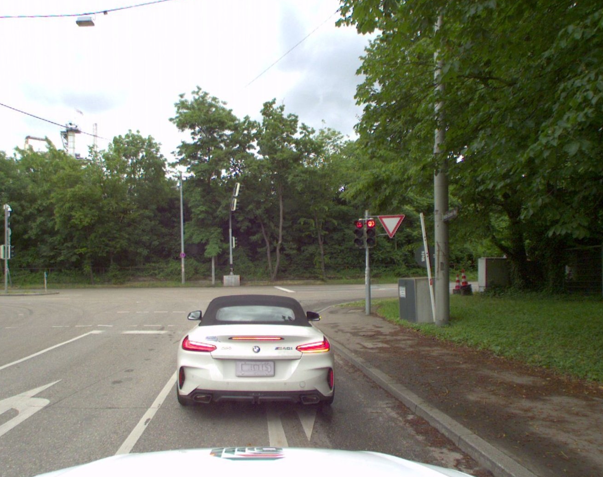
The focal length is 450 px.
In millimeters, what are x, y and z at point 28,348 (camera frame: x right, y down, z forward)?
(-5781, 2277, 8564)

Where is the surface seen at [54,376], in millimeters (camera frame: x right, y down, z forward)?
(-3783, 2068, 6198)

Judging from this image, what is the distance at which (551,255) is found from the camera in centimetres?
1850

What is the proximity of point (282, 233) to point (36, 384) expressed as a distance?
116 ft

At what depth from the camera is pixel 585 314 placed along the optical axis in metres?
11.7

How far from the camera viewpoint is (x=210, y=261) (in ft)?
140

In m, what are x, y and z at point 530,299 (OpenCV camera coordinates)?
(8.04, 2.23, 17.21)

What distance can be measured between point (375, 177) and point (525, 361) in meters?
10.4

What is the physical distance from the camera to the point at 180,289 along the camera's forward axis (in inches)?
1356

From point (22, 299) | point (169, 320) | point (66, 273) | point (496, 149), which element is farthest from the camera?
point (66, 273)

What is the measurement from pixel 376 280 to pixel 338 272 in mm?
3542

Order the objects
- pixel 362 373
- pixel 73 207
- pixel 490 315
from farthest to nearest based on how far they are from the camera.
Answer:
pixel 73 207 → pixel 490 315 → pixel 362 373

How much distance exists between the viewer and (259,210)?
39151 millimetres

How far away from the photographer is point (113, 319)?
46.2 ft

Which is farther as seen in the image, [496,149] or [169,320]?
[169,320]

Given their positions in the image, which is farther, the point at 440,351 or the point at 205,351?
the point at 440,351

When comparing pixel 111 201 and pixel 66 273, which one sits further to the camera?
pixel 66 273

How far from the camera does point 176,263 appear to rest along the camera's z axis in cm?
4082

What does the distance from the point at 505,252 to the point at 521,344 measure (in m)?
12.3

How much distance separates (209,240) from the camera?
3954 centimetres

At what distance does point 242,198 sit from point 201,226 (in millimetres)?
4860

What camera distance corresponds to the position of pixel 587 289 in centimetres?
1785

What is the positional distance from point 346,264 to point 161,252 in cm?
1808
